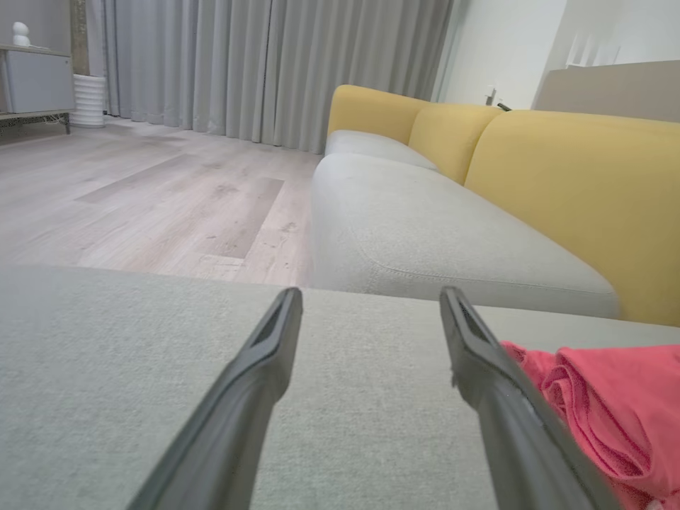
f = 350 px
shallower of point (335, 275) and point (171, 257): point (335, 275)
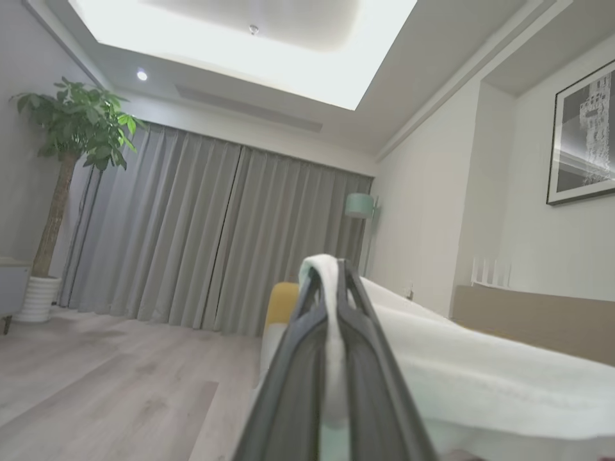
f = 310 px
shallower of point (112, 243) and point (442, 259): point (442, 259)
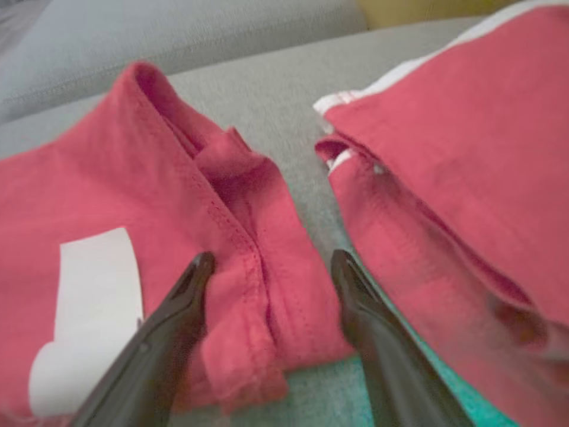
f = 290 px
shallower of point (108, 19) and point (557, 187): point (557, 187)
